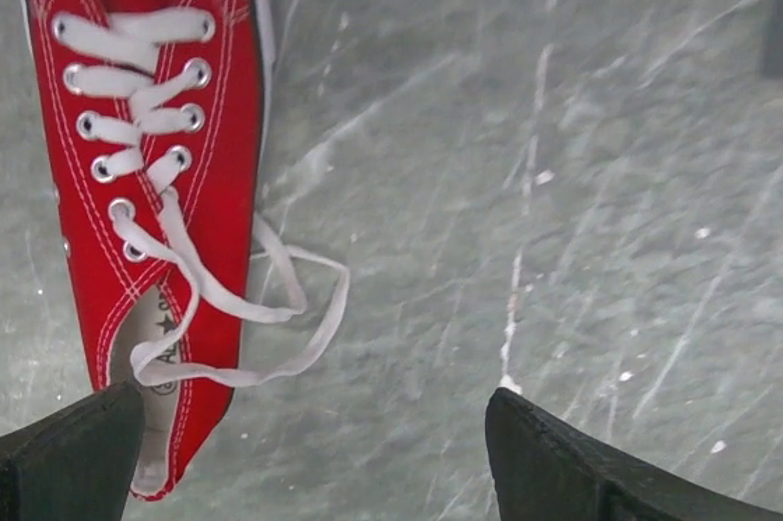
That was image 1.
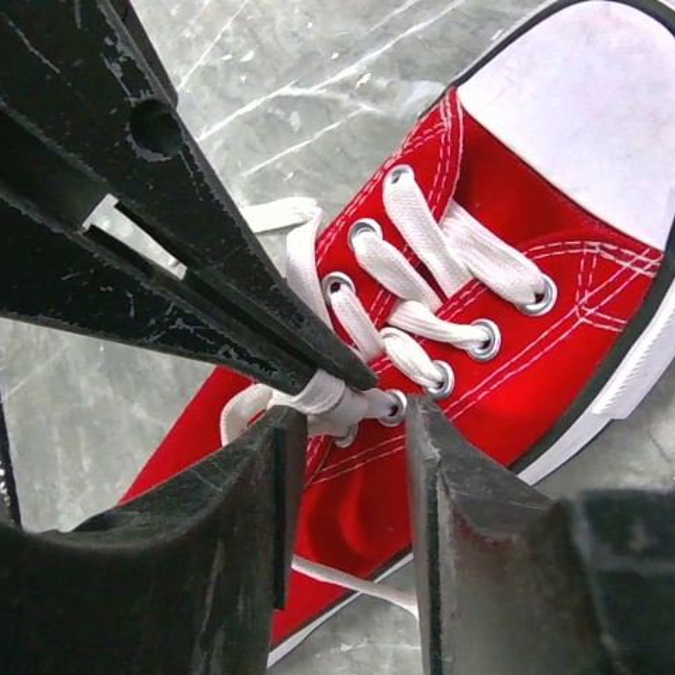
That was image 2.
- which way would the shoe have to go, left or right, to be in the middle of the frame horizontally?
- Left.
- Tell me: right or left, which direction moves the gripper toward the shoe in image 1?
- Left.
